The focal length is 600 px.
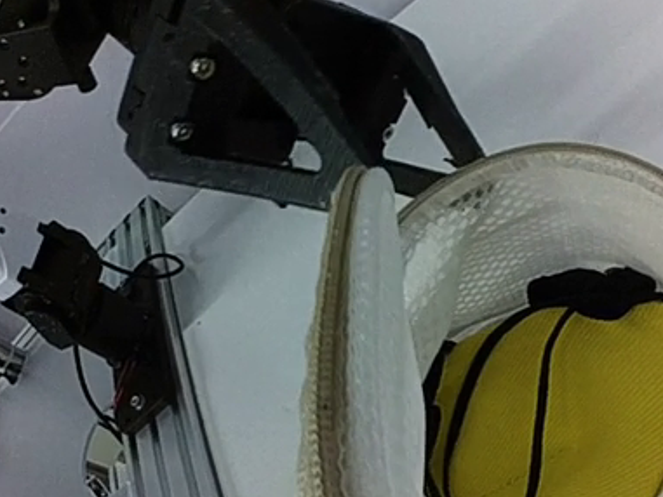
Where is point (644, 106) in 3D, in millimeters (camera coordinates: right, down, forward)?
(215, -100, 367)

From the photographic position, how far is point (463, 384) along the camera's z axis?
0.269 metres

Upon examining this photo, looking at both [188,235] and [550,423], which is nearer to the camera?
[550,423]

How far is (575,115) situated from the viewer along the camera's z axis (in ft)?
1.319

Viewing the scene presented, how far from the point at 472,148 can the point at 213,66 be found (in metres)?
0.095

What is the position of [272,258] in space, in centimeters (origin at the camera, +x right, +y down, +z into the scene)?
(-5.3, 0.8, 53.2)

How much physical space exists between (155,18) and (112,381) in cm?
46.7

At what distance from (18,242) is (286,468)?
280 millimetres

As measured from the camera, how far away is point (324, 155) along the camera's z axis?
157 mm

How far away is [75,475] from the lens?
531mm

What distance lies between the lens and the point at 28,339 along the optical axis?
0.745m

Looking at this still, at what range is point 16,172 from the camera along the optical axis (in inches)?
24.64

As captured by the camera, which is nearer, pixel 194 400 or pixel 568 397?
pixel 568 397

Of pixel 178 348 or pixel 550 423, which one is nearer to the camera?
pixel 550 423

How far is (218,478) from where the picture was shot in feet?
1.397

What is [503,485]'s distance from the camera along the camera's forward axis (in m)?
0.245

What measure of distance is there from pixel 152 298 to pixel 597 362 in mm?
456
